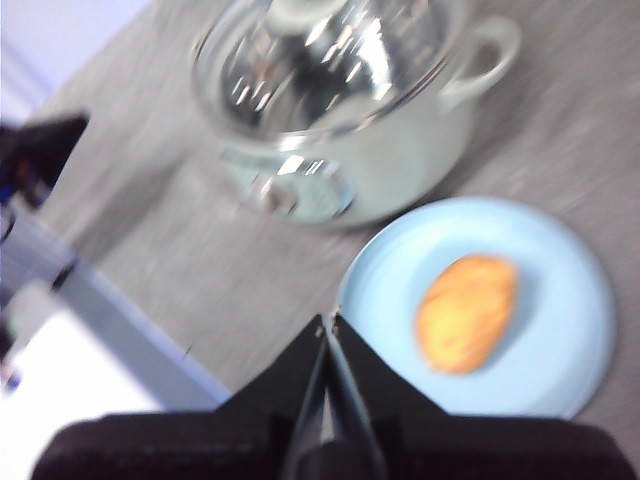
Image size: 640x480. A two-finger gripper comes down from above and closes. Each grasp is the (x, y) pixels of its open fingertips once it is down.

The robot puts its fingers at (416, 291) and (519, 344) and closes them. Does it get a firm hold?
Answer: Yes

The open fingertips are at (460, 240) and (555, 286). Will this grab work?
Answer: No

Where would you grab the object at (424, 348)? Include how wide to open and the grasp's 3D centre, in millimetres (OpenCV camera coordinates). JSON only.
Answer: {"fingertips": [[422, 285], [514, 349]], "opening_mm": 80, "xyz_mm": [103, 58, 338]}

